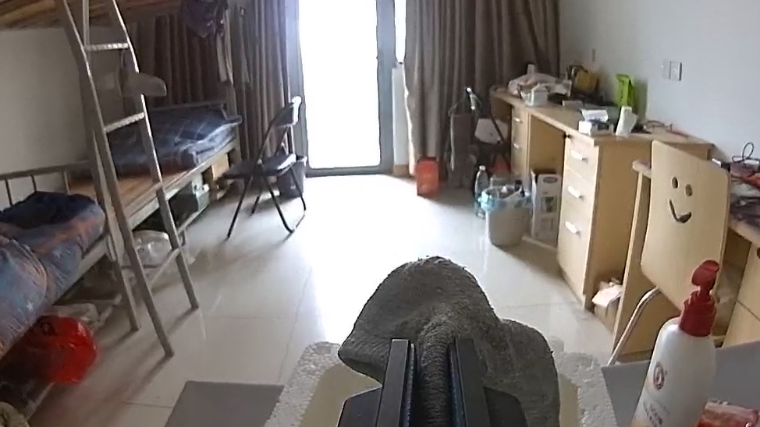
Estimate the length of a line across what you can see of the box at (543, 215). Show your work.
True span ~ 38.4 cm
Endpoints: (542, 242), (547, 173)
Span in the image = sqrt((547 - 542)**2 + (242 - 173)**2) = 69 px
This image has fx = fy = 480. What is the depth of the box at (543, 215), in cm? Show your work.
Depth = focal length * true span / span in the image = 480 * 38.4 / 69 = 267.1 cm
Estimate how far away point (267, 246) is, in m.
2.65
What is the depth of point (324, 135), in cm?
382.1
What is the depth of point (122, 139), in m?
2.70
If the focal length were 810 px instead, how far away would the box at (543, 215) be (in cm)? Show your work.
Depth = focal length * true span / span in the image = 810 * 38.4 / 69 = 450.8 cm
